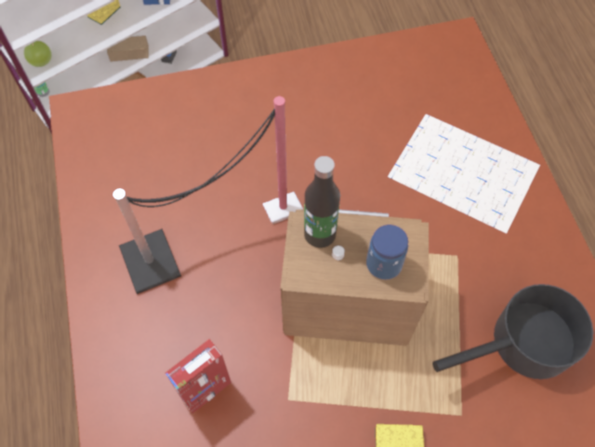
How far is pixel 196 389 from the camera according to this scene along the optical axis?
4.020 feet

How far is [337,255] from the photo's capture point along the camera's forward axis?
1.195 m

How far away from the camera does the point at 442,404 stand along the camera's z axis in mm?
1327

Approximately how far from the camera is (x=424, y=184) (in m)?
1.566

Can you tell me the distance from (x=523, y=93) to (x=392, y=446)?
5.501ft

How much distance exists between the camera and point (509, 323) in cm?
140.2

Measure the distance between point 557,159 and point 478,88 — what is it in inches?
32.22

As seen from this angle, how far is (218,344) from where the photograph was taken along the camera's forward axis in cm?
138.5

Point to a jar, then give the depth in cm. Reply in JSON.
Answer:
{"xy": [387, 251], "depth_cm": 110.8}

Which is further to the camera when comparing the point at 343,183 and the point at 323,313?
the point at 343,183

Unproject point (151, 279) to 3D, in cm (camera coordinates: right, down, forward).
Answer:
(-31.4, 12.1, 143.7)

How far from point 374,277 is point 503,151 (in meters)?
0.614

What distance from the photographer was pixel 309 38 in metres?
2.636

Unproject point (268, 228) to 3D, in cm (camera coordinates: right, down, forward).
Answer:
(-6.6, 1.2, 151.2)

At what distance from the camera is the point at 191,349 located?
4.526ft

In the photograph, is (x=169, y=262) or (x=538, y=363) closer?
(x=538, y=363)

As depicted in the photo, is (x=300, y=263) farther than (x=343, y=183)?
No

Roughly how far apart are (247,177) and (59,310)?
904 millimetres
